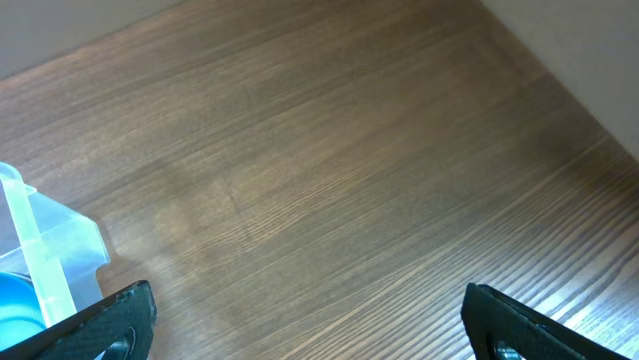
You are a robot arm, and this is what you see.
fingertip approach offset of the container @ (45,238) = 154 millimeters
left/right shift for the container = 233 millimeters left
